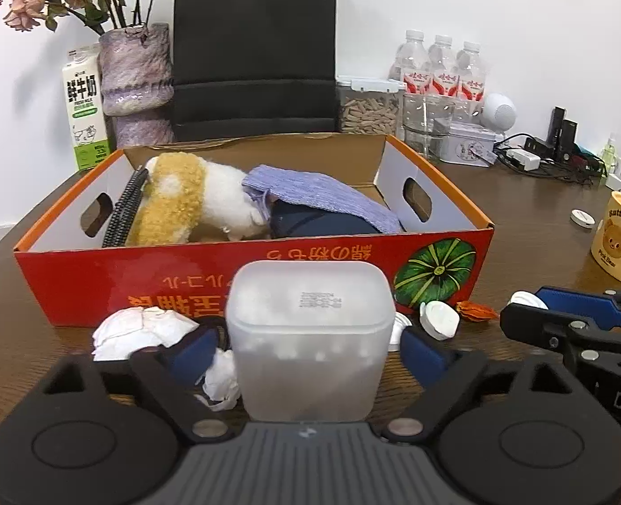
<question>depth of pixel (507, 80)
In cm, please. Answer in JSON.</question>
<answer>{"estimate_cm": 56.3}</answer>
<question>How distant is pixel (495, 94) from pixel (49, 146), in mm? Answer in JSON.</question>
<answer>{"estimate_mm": 975}</answer>
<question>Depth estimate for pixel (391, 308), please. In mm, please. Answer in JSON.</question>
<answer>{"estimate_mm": 120}</answer>
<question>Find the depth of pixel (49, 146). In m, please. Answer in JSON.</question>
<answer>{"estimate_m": 0.562}</answer>
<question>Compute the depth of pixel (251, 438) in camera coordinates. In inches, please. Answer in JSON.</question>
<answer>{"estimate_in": 2.2}</answer>
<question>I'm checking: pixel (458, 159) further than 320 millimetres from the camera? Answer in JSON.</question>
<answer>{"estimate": true}</answer>
